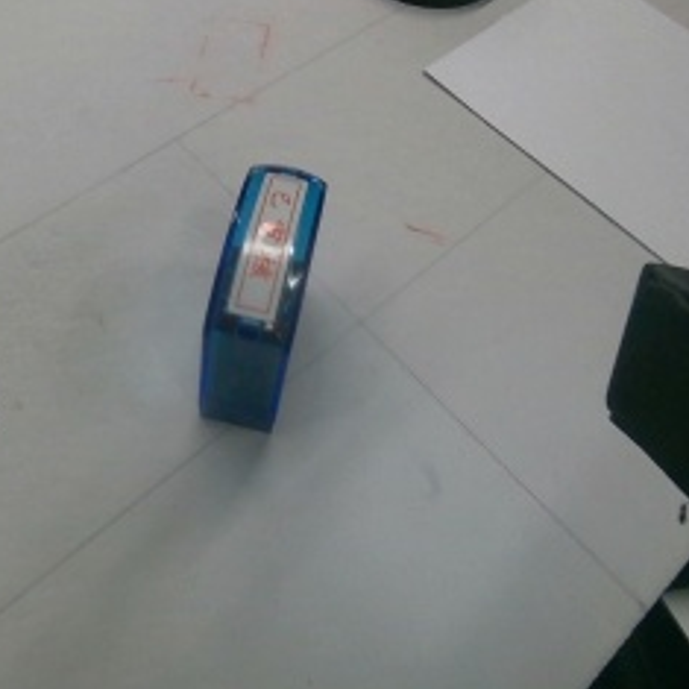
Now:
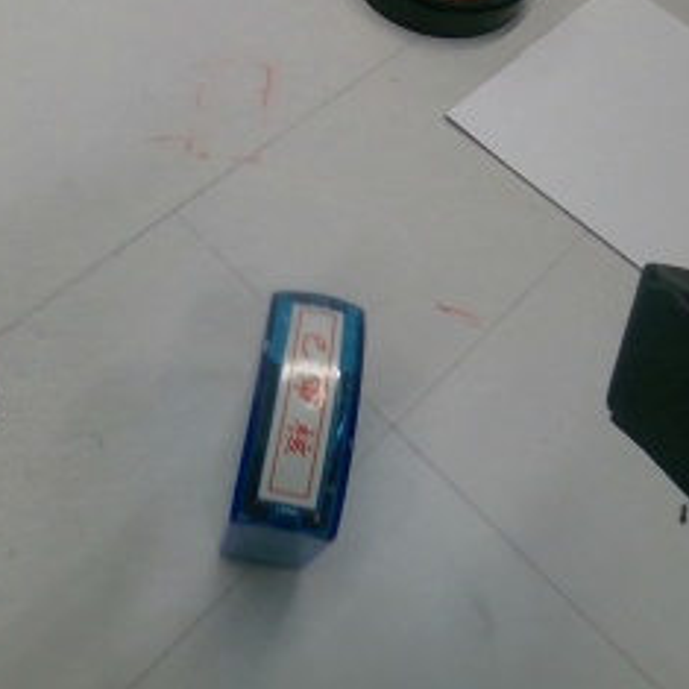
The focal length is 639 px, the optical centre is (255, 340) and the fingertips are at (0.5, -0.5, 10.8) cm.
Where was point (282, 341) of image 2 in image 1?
[254, 200]
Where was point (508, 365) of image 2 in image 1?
[467, 277]
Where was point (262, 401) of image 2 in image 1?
[233, 242]
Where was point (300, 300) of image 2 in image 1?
[272, 170]
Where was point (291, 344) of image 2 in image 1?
[261, 199]
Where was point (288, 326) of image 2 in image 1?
[260, 189]
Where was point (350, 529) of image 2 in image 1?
[316, 403]
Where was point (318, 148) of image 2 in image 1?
[307, 93]
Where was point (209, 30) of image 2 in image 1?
out of view
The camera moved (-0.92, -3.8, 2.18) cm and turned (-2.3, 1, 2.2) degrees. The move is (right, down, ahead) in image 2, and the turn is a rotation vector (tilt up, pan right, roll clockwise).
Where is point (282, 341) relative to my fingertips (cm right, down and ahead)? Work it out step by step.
Match in image 1: (254, 200)
Lens distortion: small
Corrected for the turn = (254, 200) rotated by (2.3, -1, -2.2) degrees = (237, 173)
Parallax in y = 173 − 341 = -168 px
Pixels from centre = 173 − 340 = -167 px
Depth = (focal length × move down − pixels from centre × move ahead) ÷ parallax = (639 × (-3.8) − (-167) × 2.18) ÷ (-168) = (-2428.2 − (-364.06)) ÷ (-168) = -2064.14 ÷ (-168) = 12.3 cm
Right of the camera = (x − centre x) × depth ÷ focal length = (282 − 255) × 12.3 ÷ 639 = 0.5 cm
Down from the camera = (y − centre y) × depth ÷ focal length = (341 − 340) × 12.3 ÷ 639 = 0.0 cm
From the fingertips = (right, down, depth) − fingertips = (0.5, 0.0, 12.3) − (0.5, -0.5, 10.8) = (0.0, 0.5, 1.5) cm
Would closing now pinch that exact spot? maybe
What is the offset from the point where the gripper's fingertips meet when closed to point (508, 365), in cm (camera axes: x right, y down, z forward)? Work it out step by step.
Match in image 1: (467, 277)
Lens distortion: small
Corrected for the turn = (467, 277) rotated by (2.3, -1, -2.2) degrees = (453, 244)
Parallax in y = 244 − 365 = -121 px
Pixels from centre = 244 − 340 = -96 px
Depth = (focal length × move down − pixels from centre × move ahead) ÷ parallax = (639 × (-3.8) − (-96) × 2.18) ÷ (-121) = (-2428.2 − (-209.28)) ÷ (-121) = -2218.92 ÷ (-121) = 18.3 cm
Right of the camera = (x − centre x) × depth ÷ focal length = (508 − 255) × 18.3 ÷ 639 = 7.2 cm
Down from the camera = (y − centre y) × depth ÷ focal length = (365 − 340) × 18.3 ÷ 639 = 0.7 cm
From the fingertips = (right, down, depth) − fingertips = (7.2, 0.7, 18.3) − (0.5, -0.5, 10.8) = (6.7, 1.2, 7.5) cm
Would closing now pinch that exact spot? no
